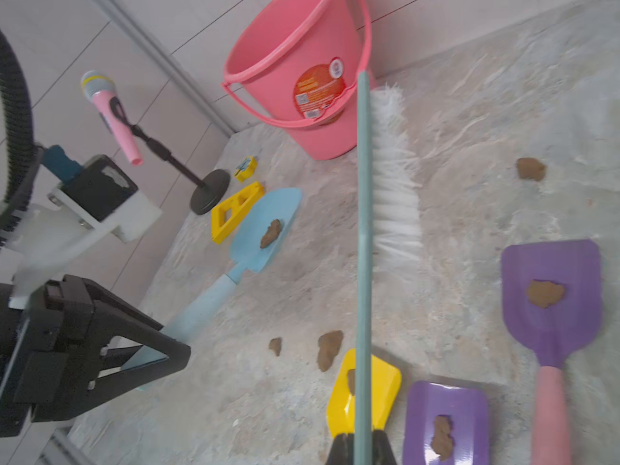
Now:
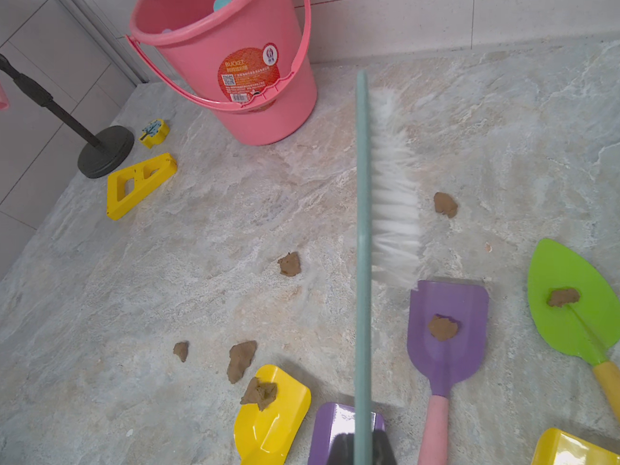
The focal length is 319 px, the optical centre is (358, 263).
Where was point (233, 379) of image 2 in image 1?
[323, 368]
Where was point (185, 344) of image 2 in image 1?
[278, 340]
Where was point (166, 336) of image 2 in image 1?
[262, 334]
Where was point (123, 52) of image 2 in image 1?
[220, 110]
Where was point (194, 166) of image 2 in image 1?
[278, 188]
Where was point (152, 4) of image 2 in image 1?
[240, 54]
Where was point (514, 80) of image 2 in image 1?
[596, 28]
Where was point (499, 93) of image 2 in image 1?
[579, 47]
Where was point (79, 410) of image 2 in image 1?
[195, 405]
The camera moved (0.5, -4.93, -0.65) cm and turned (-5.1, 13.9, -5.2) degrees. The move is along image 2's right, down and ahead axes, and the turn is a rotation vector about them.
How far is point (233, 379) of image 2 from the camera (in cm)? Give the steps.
In image 1: (323, 368)
Lens distortion: small, but non-square pixels can throw off triangulation
Depth by eye: about 34.6 cm
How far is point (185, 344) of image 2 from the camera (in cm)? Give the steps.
In image 1: (278, 340)
Lens distortion: small, but non-square pixels can throw off triangulation
Depth by eye: about 39.1 cm
